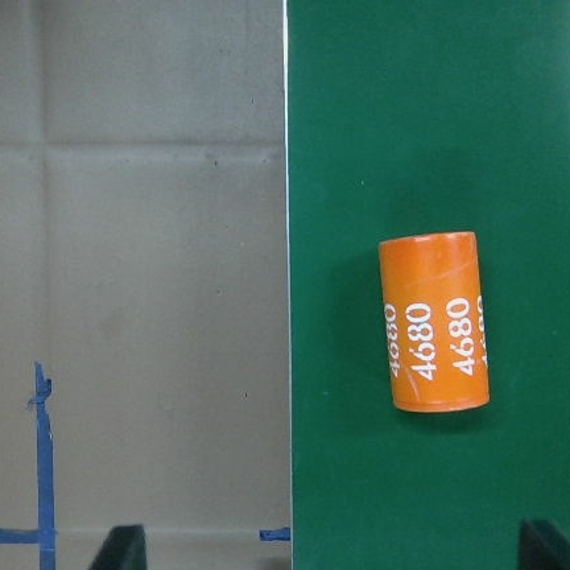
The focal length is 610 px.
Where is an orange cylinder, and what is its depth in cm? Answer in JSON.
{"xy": [429, 271], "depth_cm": 28.5}
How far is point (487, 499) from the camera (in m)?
0.32
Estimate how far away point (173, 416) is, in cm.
39.1
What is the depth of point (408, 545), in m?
0.32
